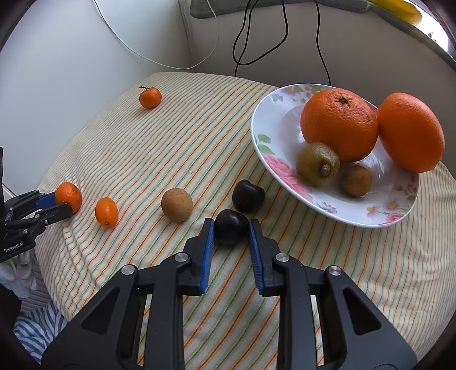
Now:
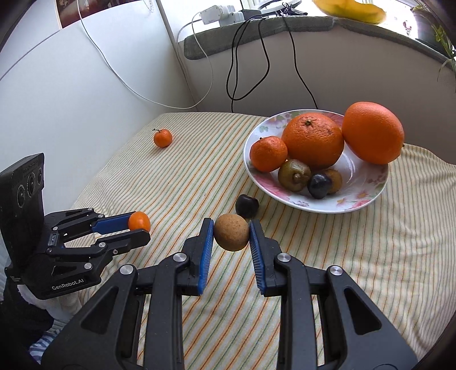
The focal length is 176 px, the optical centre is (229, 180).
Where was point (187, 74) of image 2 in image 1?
[189, 33]
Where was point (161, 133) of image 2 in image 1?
[148, 92]
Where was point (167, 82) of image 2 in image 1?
[166, 39]
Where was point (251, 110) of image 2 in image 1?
[256, 79]
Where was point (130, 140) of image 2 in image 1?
[115, 99]
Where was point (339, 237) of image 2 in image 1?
[358, 252]
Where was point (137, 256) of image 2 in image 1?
[103, 246]
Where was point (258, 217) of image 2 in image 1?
[261, 212]
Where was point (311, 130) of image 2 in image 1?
[348, 110]
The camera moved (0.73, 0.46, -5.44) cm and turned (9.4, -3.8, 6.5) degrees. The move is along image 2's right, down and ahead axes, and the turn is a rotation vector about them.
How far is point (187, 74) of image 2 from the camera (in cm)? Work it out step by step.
Match in image 1: (189, 33)
Lens distortion: too large to triangulate
Depth by eye ≈ 49.4 cm
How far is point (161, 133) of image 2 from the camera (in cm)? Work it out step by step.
Match in image 1: (148, 92)
Lens distortion: too large to triangulate
Depth by eye ≈ 31.3 cm
